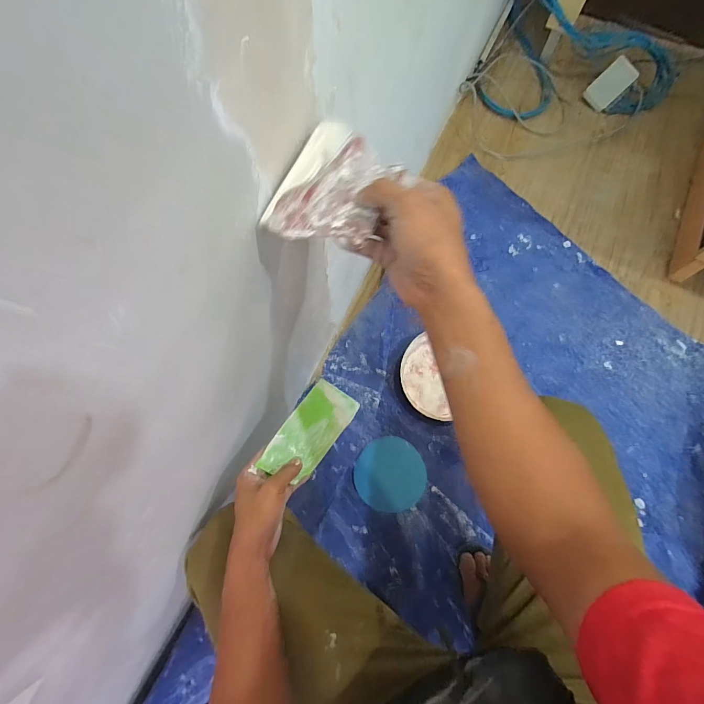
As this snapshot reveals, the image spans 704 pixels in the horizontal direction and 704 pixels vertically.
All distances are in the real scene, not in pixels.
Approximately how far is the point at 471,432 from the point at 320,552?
334mm

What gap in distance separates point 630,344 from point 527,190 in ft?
1.61

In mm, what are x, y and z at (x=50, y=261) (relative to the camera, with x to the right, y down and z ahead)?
(-150, -45, 184)

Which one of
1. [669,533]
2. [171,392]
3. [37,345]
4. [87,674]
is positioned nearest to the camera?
[37,345]

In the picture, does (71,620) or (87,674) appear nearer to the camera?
(71,620)

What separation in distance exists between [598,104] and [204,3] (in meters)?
1.32

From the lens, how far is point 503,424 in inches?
11.70

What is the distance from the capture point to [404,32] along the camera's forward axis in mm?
494

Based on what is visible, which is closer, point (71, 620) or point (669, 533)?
point (71, 620)

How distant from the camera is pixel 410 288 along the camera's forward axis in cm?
31.1

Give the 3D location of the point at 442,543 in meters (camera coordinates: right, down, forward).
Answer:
(0.183, 0.386, 0.744)

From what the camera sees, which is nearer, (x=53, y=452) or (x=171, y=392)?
(x=53, y=452)

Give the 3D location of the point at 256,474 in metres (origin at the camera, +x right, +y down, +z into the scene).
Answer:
(-0.128, 0.163, 0.494)

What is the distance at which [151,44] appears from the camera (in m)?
0.19

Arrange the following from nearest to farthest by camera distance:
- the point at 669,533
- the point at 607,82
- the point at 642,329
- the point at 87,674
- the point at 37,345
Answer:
the point at 37,345 → the point at 87,674 → the point at 669,533 → the point at 642,329 → the point at 607,82

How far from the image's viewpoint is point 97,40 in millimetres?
167

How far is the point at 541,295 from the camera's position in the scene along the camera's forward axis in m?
0.93

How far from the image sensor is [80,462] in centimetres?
25.7

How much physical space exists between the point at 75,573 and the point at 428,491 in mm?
621

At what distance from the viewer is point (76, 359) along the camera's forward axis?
0.723ft

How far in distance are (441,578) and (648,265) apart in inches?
35.82

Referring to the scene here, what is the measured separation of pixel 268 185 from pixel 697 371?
1.01m

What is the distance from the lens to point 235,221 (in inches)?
12.56
